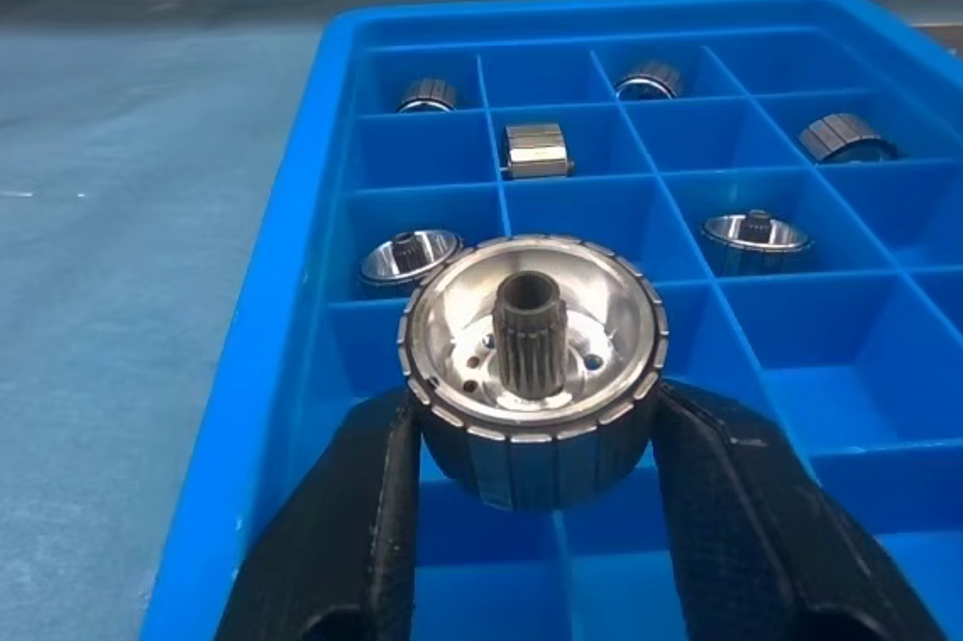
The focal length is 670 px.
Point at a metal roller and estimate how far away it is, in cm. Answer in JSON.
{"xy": [535, 367], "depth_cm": 9.2}
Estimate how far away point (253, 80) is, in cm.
38.5
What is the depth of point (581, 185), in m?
0.215
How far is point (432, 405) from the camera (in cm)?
9.4
